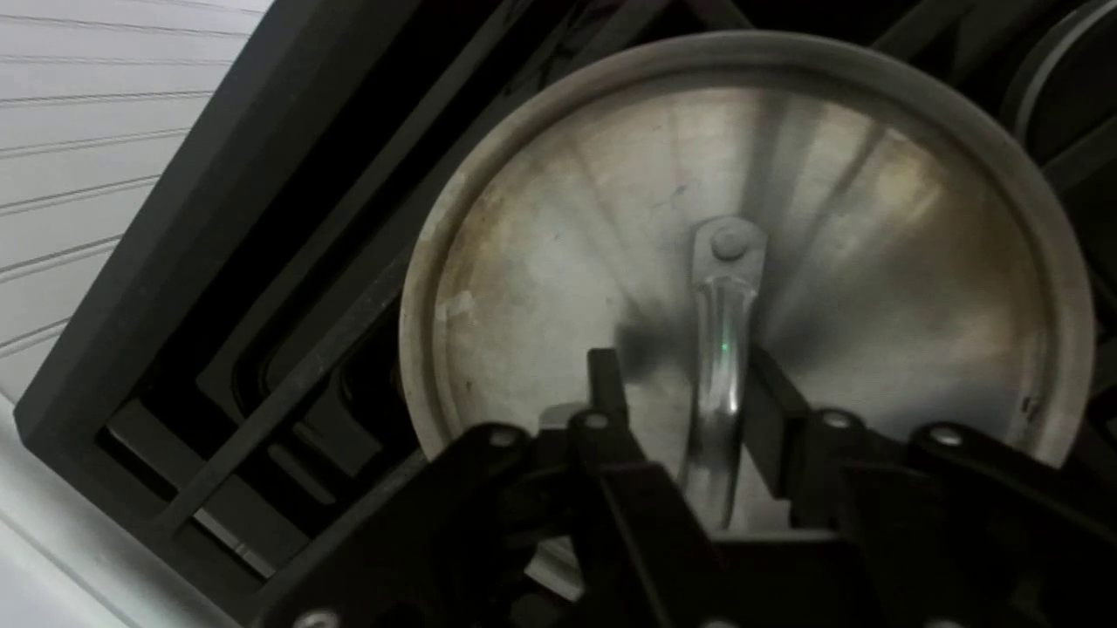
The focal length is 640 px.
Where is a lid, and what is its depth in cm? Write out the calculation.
Position in the image: (777, 129)
Edge pixels: (413, 259), (1074, 242)
Size in the image = sqrt((1074 - 413)^2 + (259 - 242)^2) = 661 px
Actual size ≈ 16.7 cm
Distance = focal length * actual size / size in the image = 640 * 16.7 / 661 = 16.2 cm
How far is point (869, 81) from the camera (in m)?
0.15
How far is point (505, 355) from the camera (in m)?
0.19
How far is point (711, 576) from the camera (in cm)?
7.7
